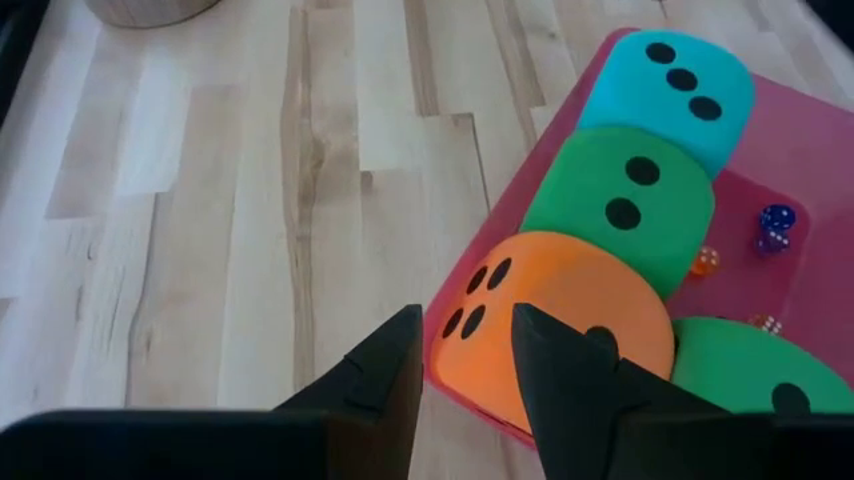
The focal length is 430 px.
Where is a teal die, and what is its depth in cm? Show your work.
Position in the image: (674, 91)
Edges: (603, 69), (745, 124)
Span in pixels = sqrt((745 - 603)^2 + (124 - 69)^2) = 152 px
Real span: about 7.9 cm
Depth = focal length * real span / span in pixels = 430 * 7.9 / 152 = 22.3 cm
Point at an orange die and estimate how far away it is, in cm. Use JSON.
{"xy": [547, 271], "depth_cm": 17.6}
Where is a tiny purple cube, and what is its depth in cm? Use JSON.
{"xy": [778, 219], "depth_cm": 27.3}
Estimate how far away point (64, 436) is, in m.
0.035
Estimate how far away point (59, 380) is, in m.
0.251
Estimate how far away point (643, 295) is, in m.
0.176
